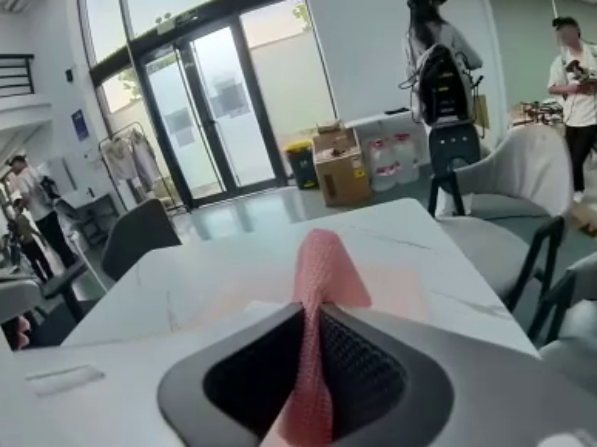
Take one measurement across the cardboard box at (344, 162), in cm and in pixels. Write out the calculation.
Real span ≈ 43.9 cm
Opposite edges: (317, 170), (363, 158)
Span in pixels = √((363 - 317)² + (170 - 158)²) = 48 px
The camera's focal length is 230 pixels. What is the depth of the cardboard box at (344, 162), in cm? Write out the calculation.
Depth = focal length × real span / span in pixels = 230 × 43.9 / 48 = 210.4 cm
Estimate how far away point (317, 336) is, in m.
0.083
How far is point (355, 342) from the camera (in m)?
0.076
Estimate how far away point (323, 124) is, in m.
2.495
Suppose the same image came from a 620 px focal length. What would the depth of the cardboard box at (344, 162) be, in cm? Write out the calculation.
Depth = focal length × real span / span in pixels = 620 × 43.9 / 48 = 567.0 cm
